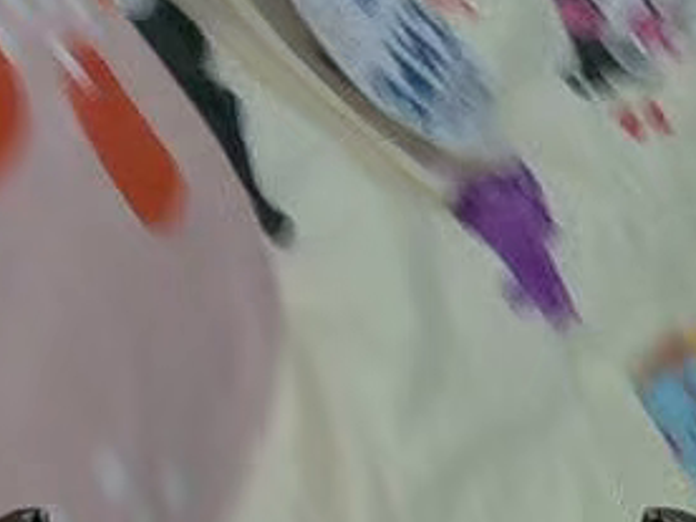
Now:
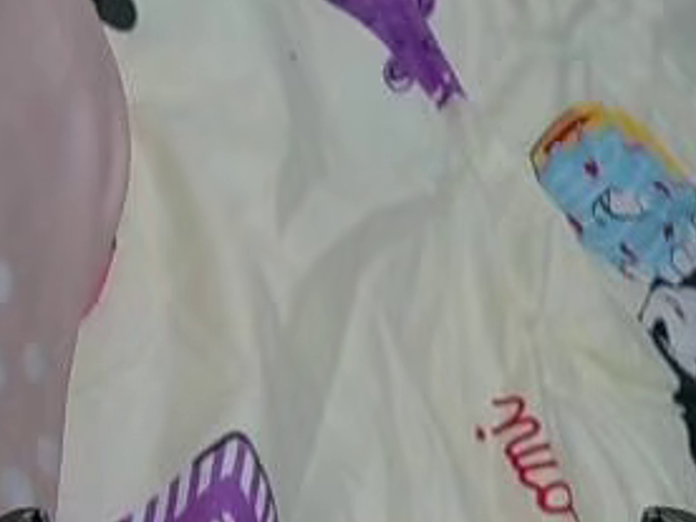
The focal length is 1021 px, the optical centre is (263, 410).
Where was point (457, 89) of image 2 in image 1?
[573, 313]
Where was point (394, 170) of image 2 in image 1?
[508, 384]
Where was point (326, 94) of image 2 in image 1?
[452, 311]
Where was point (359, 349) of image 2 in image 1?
out of view
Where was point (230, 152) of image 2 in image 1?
[364, 362]
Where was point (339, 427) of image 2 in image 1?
out of view
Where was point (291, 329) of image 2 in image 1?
out of view
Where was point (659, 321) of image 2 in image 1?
out of view
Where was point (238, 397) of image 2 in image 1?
out of view
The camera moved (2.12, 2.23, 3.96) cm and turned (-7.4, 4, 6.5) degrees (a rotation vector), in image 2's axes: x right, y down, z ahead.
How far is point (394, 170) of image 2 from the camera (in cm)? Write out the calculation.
In image 1: (508, 384)
Lens distortion: small
With the camera's turn undone = (508, 384) rotated by (7.4, -4, -6.5) degrees = (425, 229)
Parallax in y = 229 - 170 = 59 px
Pixels from centre = 229 - 410 = -181 px
Depth = (focal length * move down - pixels from centre * move ahead) / parallax = (1021 * 2.23 - (-181) * 3.96) / 59 = (2276.83 - (-716.76)) / 59 = 2993.59 / 59 = 50.7 cm
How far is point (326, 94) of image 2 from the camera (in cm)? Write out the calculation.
In image 1: (452, 311)
Lens distortion: small
With the camera's turn undone = (452, 311) rotated by (7.4, -4, -6.5) degrees = (362, 160)
Parallax in y = 160 - 94 = 66 px
Pixels from centre = 160 - 410 = -250 px
Depth = (focal length * move down - pixels from centre * move ahead) / parallax = (1021 * 2.23 - (-250) * 3.96) / 66 = (2276.83 - (-990)) / 66 = 3266.83 / 66 = 49.5 cm
